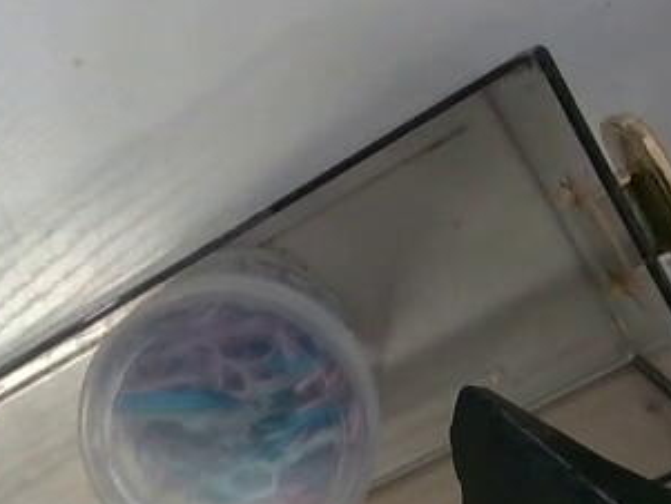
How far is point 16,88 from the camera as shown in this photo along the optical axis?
0.212 meters

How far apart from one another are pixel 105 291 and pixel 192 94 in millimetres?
54

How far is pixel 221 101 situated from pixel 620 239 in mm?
100

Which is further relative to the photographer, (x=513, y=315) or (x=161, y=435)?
(x=513, y=315)

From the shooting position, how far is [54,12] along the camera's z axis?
0.209 meters

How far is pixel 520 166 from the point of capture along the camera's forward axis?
21.1 centimetres

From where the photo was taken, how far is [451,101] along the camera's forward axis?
0.689 feet

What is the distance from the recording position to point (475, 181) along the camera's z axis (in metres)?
0.212

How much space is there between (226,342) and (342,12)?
0.084 meters

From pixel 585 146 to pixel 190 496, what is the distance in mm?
114

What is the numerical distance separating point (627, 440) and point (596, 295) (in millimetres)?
37

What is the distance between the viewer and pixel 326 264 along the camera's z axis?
8.53 inches

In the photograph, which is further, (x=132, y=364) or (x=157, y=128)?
(x=157, y=128)

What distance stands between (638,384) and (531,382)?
0.082 ft

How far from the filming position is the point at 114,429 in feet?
0.567

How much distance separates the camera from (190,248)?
21.8 centimetres

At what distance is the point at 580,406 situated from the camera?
0.721 ft

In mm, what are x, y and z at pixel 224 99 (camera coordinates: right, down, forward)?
(-27, -37, 211)

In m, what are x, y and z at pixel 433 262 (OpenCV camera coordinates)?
(0.023, 0.003, 0.216)

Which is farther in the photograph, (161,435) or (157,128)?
(157,128)

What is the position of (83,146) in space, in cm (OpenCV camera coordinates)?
(-6.3, -2.6, 21.4)
